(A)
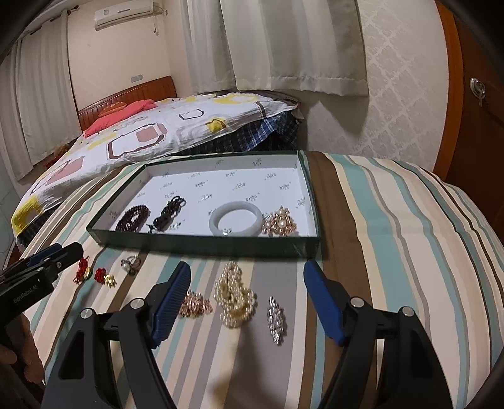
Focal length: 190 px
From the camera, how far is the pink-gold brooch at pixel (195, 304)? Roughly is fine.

The pink-gold brooch at pixel (195, 304) lies at roughly 0.17 metres from the camera.

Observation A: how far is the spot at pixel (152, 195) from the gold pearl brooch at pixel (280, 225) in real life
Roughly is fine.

distance from the gold pearl brooch at pixel (280, 225) to the spot at pixel (152, 195) is roughly 0.25 metres

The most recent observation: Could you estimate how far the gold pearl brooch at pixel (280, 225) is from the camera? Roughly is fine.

The distance from the camera to the gold pearl brooch at pixel (280, 225) is 0.22 metres.

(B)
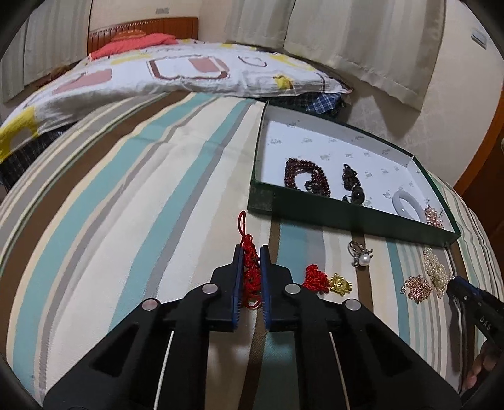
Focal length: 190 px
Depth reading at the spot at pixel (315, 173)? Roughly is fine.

The spot at pixel (315, 173) is at a depth of 0.22 metres.

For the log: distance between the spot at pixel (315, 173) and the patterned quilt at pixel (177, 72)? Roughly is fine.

The spot at pixel (315, 173) and the patterned quilt at pixel (177, 72) are 0.50 metres apart.

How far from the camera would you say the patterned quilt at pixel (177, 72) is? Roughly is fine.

The range from the camera to the patterned quilt at pixel (177, 72) is 0.44 metres.

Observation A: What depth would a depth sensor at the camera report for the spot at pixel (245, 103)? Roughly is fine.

By my estimate, the spot at pixel (245, 103) is 0.84 metres from the camera.

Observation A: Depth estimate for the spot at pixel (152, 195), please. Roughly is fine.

The spot at pixel (152, 195) has a depth from the camera of 0.34 metres.

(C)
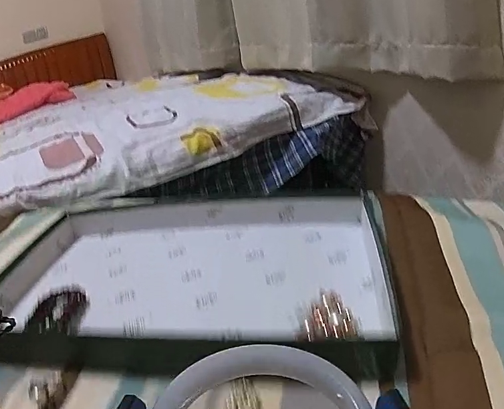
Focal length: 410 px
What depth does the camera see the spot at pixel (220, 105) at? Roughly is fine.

The z-distance from the camera to the spot at pixel (220, 105) is 0.97 metres.

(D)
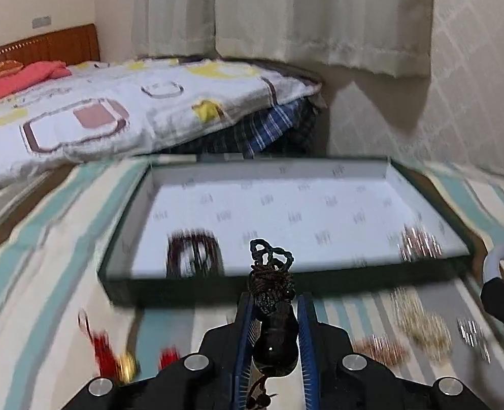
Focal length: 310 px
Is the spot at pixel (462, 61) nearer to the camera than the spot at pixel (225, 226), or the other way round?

Looking at the spot at pixel (225, 226) and the spot at pixel (462, 61), what sits nearer the lens is the spot at pixel (225, 226).

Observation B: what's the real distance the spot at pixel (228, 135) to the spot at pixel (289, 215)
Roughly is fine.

Measured in 3D, the distance from the spot at pixel (228, 135) to the spot at pixel (289, 215) is 0.15 metres.

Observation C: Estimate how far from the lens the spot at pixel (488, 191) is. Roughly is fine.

The distance from the camera to the spot at pixel (488, 191) comes out to 0.82 metres.

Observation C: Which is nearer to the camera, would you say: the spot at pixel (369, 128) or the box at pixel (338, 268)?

The spot at pixel (369, 128) and the box at pixel (338, 268) differ in depth, and the closer of them is the box at pixel (338, 268).

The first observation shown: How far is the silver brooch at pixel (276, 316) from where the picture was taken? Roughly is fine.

By my estimate, the silver brooch at pixel (276, 316) is 0.15 metres from the camera.

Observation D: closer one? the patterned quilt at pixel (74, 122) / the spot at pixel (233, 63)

Comparing how far the patterned quilt at pixel (74, 122) and the spot at pixel (233, 63) are from the camera, the nearer is the patterned quilt at pixel (74, 122).

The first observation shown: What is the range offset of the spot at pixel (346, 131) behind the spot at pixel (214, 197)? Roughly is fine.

The difference in camera distance, the spot at pixel (346, 131) minus the spot at pixel (214, 197), is 0.43 metres.

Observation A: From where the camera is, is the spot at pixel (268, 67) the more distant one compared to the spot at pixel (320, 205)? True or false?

True

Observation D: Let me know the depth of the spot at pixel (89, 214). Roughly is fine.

The range from the camera to the spot at pixel (89, 214) is 0.35 metres.

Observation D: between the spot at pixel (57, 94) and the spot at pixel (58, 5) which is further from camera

Between the spot at pixel (57, 94) and the spot at pixel (58, 5), the greater distance from the camera belongs to the spot at pixel (58, 5).

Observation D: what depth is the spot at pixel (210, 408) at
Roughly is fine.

The depth at the spot at pixel (210, 408) is 0.06 metres.

